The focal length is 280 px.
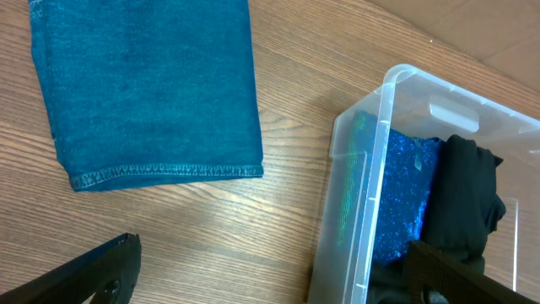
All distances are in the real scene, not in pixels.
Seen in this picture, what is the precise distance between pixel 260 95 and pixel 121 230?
24.3cm

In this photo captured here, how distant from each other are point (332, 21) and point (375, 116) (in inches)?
9.09

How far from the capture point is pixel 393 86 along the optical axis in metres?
0.284

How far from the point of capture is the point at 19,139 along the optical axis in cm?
29.4

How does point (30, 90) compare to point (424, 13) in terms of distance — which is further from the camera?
point (424, 13)

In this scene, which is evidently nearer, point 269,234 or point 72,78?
point 72,78

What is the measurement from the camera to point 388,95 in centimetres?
28.2

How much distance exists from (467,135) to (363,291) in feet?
0.931

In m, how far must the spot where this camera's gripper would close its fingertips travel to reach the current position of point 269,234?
0.280

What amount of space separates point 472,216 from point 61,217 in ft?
1.665

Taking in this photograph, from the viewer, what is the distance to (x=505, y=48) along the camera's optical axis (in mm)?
498

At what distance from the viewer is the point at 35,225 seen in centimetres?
28.9

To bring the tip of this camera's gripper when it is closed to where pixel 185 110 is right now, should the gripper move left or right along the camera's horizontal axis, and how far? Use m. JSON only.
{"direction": "left", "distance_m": 0.092}

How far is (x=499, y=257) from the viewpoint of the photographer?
486 millimetres

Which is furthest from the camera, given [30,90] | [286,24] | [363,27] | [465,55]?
[465,55]

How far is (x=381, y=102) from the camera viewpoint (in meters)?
0.281

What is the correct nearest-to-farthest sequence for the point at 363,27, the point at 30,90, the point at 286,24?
the point at 30,90, the point at 286,24, the point at 363,27

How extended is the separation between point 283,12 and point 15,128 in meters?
0.372

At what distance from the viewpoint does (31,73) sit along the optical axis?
1.002 ft

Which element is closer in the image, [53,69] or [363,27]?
[53,69]

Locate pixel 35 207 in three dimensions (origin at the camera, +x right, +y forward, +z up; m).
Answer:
(-0.253, 0.290, -0.058)

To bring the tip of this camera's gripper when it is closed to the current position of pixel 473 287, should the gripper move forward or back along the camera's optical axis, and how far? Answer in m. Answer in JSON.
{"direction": "back", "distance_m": 0.031}

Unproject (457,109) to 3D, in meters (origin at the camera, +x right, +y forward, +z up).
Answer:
(0.239, 0.348, 0.056)

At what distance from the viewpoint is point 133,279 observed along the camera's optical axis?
3.64 inches

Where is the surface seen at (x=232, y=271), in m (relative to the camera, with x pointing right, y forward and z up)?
(-0.049, 0.344, -0.149)

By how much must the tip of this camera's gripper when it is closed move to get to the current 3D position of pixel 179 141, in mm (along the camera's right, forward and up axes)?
(-97, 198, 46)

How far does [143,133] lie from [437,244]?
0.393 m
